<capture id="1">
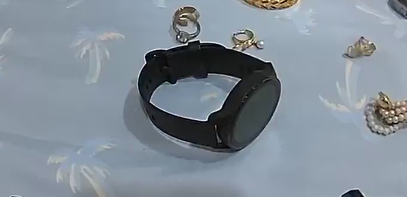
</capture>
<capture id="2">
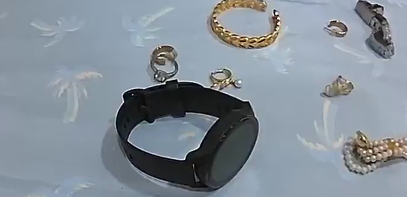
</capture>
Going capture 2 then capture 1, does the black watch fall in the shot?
no
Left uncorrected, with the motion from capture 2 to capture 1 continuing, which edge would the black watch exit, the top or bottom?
top
